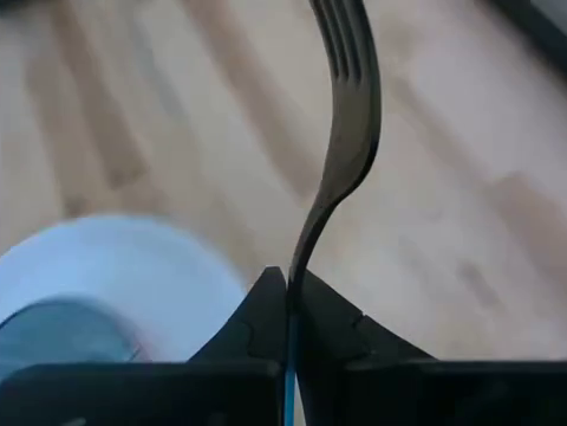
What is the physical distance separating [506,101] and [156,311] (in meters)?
0.312

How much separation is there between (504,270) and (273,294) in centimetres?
23.7

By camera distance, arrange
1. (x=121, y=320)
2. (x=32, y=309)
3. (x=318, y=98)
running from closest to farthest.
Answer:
1. (x=32, y=309)
2. (x=121, y=320)
3. (x=318, y=98)

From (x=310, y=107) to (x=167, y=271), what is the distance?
0.584 feet

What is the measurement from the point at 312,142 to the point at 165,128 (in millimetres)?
129

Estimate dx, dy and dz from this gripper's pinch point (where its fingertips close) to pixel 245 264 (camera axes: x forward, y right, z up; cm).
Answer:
(17.4, -3.0, -1.9)

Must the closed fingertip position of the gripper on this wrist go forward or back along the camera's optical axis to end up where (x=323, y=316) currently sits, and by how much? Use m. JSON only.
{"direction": "back", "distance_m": 0.034}

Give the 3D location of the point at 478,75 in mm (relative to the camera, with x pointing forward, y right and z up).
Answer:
(322, 157, 111)

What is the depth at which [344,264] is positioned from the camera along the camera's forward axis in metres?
0.278

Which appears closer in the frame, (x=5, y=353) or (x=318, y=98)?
(x=5, y=353)

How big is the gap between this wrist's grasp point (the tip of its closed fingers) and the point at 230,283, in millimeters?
159

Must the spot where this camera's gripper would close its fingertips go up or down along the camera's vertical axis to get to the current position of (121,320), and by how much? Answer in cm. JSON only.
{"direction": "down", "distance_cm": 6.0}

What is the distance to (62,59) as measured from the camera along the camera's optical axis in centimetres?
37.0

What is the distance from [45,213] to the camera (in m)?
0.311

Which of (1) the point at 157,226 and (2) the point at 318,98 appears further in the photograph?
(2) the point at 318,98

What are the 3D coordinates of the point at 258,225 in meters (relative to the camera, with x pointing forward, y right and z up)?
(0.293, -0.020, -0.010)

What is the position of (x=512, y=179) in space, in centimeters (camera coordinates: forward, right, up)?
(29.0, 16.4, 2.4)

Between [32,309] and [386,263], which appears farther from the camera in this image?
[386,263]

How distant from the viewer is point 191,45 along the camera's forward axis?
14.20 inches

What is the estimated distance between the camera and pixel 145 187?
31.2 centimetres

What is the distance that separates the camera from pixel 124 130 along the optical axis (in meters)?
0.334

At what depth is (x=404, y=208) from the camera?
28.9 centimetres

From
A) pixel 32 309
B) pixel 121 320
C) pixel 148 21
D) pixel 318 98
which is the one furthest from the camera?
pixel 148 21

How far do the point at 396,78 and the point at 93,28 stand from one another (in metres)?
0.307

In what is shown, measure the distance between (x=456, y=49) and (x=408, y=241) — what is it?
0.576 feet

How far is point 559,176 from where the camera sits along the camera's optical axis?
28.7 centimetres

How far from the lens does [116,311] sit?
10.82 inches
